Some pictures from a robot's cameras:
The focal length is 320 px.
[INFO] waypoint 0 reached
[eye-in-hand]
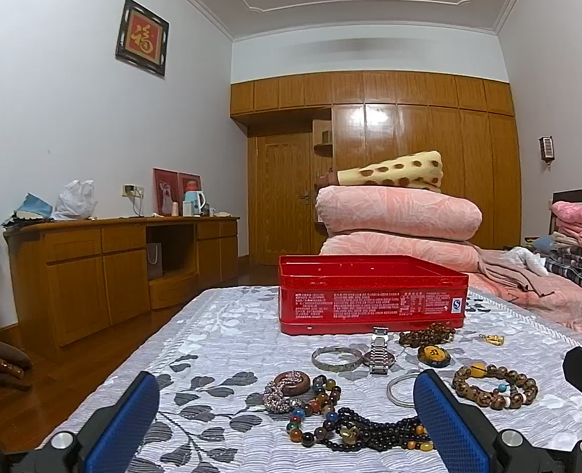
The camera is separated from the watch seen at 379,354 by 11 in.
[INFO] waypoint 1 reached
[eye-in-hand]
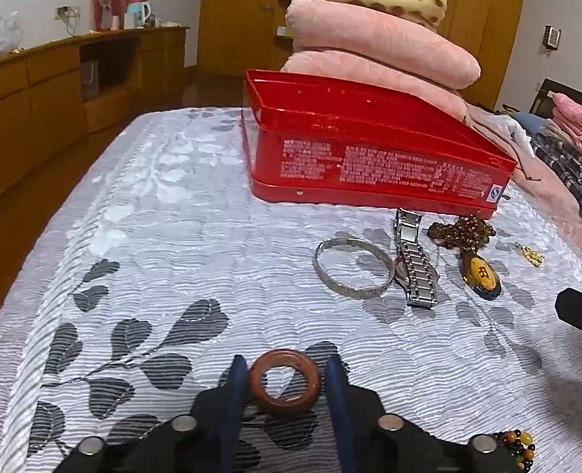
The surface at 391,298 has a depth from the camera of 7 in.
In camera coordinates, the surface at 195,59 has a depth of 137 in.
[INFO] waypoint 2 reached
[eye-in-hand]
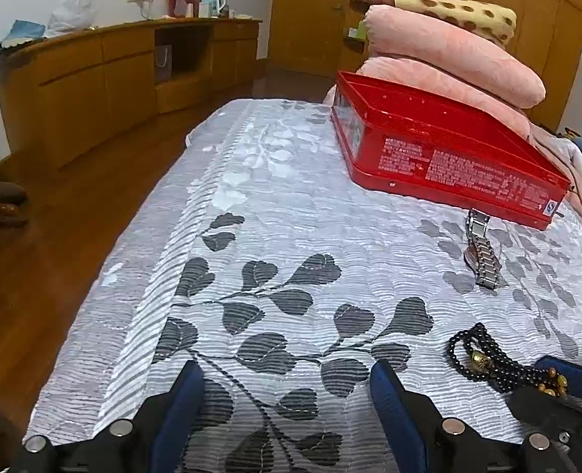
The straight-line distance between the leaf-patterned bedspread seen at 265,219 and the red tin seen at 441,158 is 6 in.
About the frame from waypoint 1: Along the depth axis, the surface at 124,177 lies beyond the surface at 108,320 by 4 in.
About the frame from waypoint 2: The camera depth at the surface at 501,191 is 10 in.
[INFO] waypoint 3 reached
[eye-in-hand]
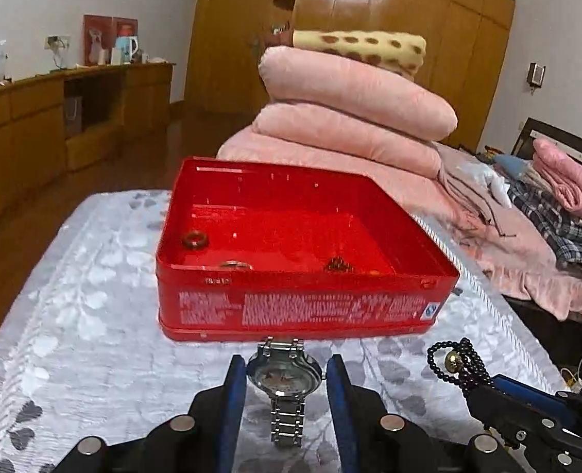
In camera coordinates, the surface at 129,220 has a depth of 14 in.
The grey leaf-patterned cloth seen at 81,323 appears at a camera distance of 8 in.
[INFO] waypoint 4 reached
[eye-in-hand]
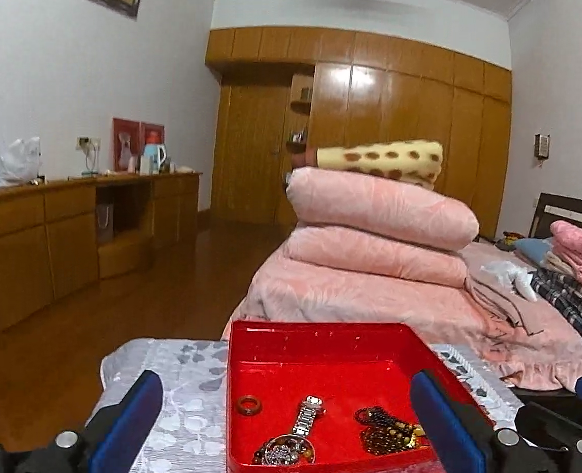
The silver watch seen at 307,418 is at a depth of 11 in.
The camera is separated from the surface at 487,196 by 122 in.
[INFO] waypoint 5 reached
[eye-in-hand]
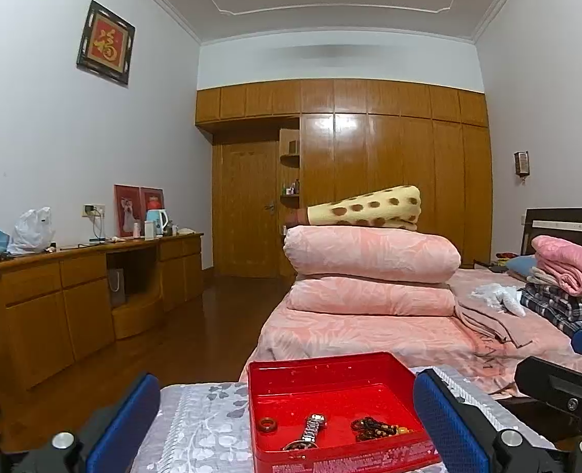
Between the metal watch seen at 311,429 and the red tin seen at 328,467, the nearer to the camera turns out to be the red tin.
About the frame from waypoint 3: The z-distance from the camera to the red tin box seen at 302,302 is 9 in.
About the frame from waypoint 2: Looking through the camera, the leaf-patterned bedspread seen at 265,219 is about 8 in away.
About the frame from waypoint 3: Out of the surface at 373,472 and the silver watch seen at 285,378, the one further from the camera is the silver watch seen at 285,378.
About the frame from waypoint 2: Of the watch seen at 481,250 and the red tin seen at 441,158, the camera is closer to the watch.
